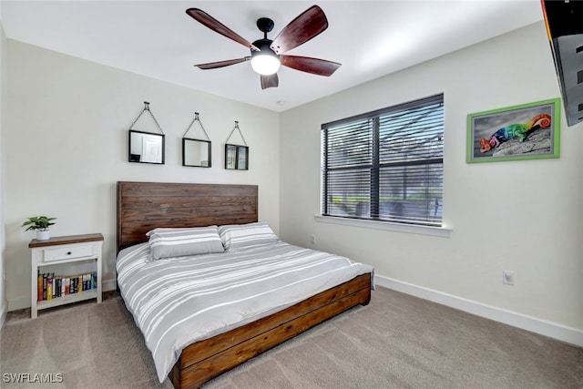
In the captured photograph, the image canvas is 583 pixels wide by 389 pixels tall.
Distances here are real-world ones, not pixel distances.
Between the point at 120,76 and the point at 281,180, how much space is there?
2723 millimetres

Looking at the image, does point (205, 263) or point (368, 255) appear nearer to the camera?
point (205, 263)

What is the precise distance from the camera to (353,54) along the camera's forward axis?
269 centimetres

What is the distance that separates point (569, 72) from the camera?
0.92 metres

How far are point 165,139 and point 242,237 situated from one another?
64.8 inches

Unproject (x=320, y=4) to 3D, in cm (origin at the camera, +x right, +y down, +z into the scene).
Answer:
(22, -145, 199)

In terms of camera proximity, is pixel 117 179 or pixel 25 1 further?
pixel 117 179

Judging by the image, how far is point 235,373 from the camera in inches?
67.3

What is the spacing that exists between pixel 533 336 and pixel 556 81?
2.11 m

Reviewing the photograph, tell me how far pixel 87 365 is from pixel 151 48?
9.03 feet

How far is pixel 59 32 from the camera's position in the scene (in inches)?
93.9

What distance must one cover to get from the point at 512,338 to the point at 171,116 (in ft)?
14.1

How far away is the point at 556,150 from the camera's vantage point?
2.13 metres

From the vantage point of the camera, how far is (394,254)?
10.4 ft

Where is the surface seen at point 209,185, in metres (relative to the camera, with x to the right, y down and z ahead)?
(-1.17, -0.13, 3.75)

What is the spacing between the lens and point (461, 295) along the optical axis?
2656mm

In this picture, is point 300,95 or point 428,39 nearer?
point 428,39

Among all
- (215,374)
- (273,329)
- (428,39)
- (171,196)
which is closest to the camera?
(215,374)

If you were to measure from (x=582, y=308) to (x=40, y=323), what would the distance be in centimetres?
450

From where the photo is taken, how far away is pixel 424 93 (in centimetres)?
291

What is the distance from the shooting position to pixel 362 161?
3.57m

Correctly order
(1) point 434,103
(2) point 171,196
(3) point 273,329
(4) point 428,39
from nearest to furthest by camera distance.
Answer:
(3) point 273,329 → (4) point 428,39 → (1) point 434,103 → (2) point 171,196

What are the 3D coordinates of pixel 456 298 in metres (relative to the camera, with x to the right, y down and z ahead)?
(1.70, 1.07, 2.68)
